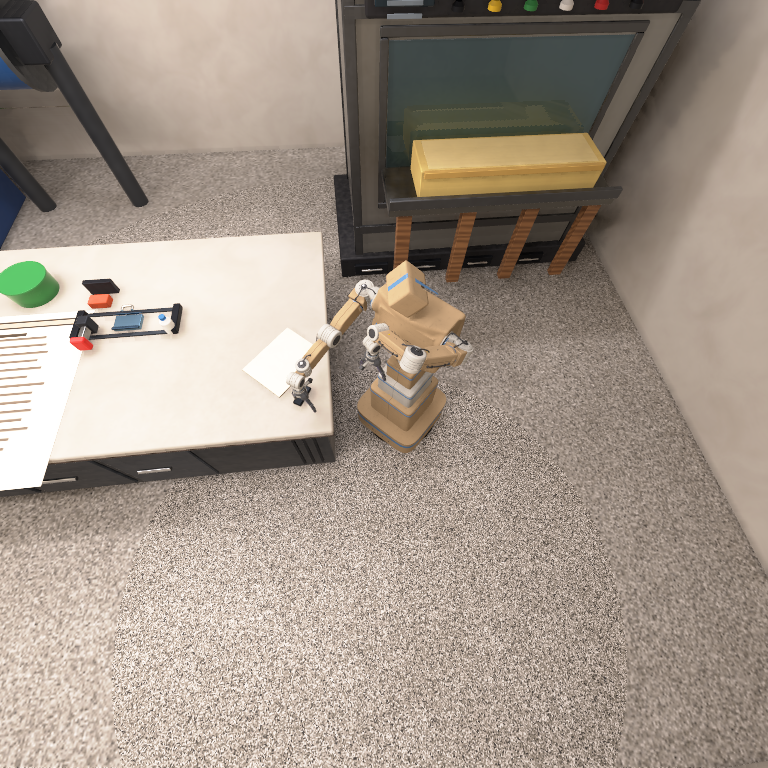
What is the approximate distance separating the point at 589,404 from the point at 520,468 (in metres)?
0.80

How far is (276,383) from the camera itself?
6.674 feet

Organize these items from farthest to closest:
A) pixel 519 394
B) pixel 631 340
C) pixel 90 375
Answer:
pixel 631 340 → pixel 519 394 → pixel 90 375

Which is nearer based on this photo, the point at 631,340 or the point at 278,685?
the point at 278,685

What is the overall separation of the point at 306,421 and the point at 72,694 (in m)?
1.95

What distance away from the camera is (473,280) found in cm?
347.6

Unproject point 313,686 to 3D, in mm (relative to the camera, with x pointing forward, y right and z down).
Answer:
(2055, -386, 1656)

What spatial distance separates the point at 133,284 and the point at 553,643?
332.4cm

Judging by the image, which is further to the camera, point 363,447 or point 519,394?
point 519,394

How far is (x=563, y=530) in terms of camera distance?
8.086 feet

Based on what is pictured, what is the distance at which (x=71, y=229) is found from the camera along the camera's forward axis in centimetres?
366.8

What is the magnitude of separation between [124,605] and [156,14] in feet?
15.27

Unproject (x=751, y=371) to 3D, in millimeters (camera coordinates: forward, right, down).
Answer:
(2347, 2298, -78)

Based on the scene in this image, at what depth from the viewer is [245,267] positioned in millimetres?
2440

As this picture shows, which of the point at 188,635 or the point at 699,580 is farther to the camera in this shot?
the point at 699,580

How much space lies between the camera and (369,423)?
103.83 inches

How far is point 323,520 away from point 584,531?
1714mm

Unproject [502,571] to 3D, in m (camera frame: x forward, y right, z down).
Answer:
(2.343, 0.739, 1.170)

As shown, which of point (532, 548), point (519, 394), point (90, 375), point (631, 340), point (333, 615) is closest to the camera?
point (90, 375)

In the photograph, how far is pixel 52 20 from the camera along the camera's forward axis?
3218 millimetres

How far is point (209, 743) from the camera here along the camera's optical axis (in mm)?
1936

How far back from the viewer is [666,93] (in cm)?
276.3

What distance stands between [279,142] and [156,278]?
2848mm
